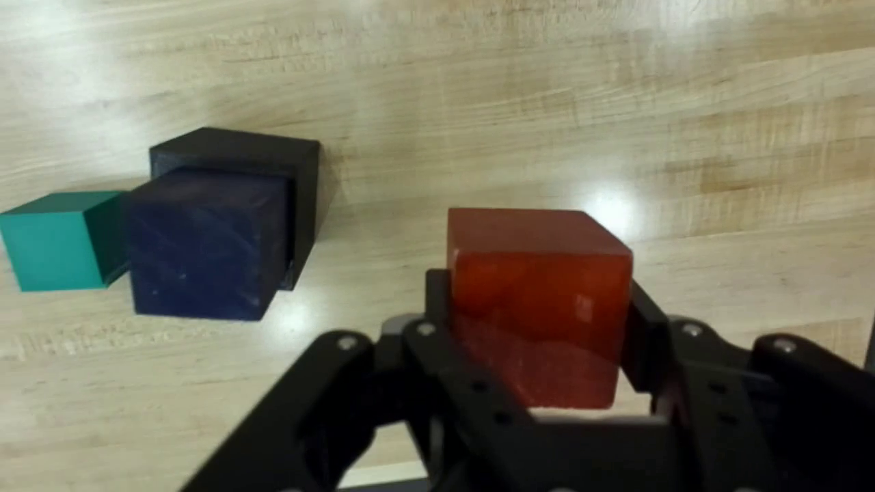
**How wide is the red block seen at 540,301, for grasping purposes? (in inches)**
1.9

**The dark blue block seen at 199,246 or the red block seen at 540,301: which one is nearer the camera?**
red block

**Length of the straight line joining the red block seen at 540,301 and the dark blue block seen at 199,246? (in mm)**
129

